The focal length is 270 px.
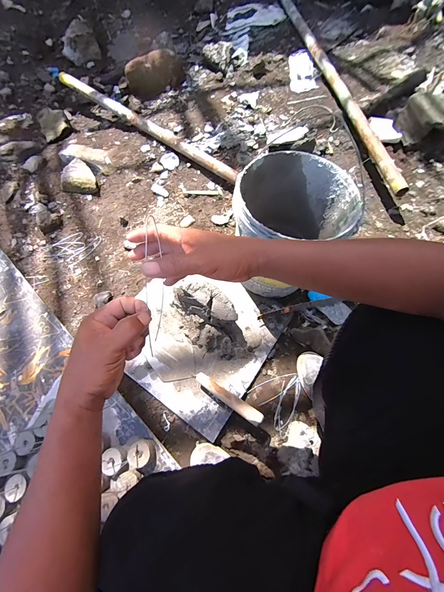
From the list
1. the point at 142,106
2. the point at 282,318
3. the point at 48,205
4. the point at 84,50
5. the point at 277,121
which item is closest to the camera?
the point at 282,318

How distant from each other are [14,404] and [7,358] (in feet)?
0.44

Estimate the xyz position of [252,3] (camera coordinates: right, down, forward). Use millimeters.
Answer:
(159, -1551, 1405)

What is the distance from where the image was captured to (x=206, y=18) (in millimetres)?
1459

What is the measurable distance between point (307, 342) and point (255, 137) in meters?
0.88

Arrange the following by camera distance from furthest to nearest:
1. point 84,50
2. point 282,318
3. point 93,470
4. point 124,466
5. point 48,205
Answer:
point 84,50
point 48,205
point 282,318
point 124,466
point 93,470

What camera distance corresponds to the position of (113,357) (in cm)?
29.2

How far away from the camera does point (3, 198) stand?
1.01 metres

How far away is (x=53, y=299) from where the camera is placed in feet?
2.84

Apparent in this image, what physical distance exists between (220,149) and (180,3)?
1155mm

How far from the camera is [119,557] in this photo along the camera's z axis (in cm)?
26.4

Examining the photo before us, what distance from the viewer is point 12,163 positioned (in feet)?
3.47

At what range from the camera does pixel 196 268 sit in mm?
284

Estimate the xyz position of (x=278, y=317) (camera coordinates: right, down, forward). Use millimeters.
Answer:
(175, 66, 824)

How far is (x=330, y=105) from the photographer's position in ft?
3.70

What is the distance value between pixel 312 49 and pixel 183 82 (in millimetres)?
613

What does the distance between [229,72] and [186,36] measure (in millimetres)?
457

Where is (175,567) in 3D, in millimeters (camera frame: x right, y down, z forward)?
(-50, 294, 287)

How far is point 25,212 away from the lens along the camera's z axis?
98.7 cm

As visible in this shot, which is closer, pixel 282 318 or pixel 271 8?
pixel 282 318

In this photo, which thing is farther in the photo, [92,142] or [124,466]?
[92,142]

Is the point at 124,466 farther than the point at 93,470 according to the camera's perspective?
Yes

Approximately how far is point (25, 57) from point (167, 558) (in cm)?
219.5
